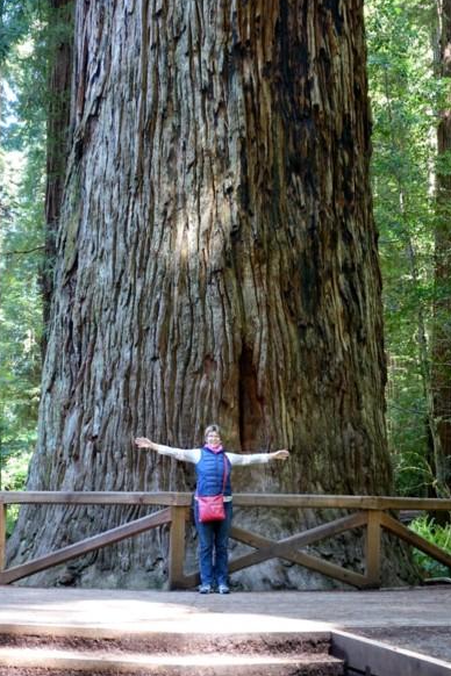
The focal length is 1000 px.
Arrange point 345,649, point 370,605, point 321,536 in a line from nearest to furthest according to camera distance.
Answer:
point 345,649 < point 370,605 < point 321,536

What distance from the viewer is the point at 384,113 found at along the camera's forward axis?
17882 millimetres

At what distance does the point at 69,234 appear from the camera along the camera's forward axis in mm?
10571

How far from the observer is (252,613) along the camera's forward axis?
21.7ft

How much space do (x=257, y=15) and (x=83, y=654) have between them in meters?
6.57

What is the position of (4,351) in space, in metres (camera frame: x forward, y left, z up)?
(27.64, 6.12, -0.37)

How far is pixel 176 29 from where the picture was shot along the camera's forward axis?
9.84 metres

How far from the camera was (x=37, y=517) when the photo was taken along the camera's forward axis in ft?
32.3

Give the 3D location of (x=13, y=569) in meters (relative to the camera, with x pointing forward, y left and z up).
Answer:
(8.89, 1.88, -2.05)

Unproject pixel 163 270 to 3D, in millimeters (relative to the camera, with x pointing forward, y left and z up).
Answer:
(9576, 597, 653)

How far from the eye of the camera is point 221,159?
9574 mm

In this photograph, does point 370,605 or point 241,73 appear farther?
point 241,73

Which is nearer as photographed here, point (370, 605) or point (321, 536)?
point (370, 605)

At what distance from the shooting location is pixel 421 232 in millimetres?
17358

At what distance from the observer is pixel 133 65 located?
10045 millimetres

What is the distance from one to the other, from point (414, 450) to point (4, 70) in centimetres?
1329

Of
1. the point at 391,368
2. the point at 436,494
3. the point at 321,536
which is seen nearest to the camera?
the point at 321,536

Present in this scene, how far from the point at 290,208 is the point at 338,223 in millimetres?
633

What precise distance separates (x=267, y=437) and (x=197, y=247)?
6.29 ft

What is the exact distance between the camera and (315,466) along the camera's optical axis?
373 inches

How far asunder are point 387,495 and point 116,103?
484 cm

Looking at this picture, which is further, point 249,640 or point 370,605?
point 370,605

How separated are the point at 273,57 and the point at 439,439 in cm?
973
